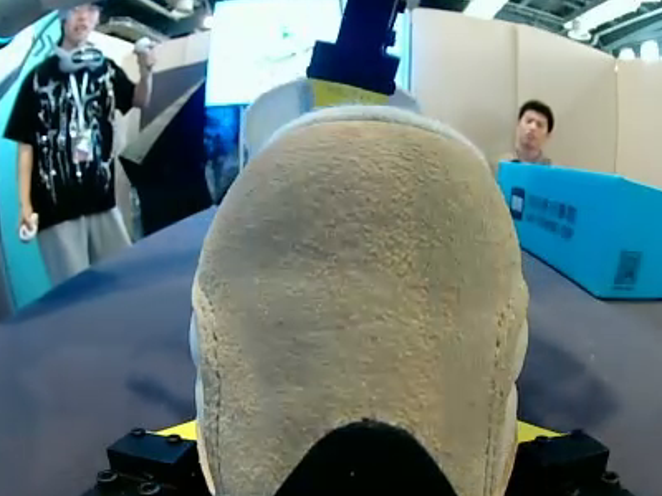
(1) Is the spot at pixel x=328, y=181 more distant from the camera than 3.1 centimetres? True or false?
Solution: True.
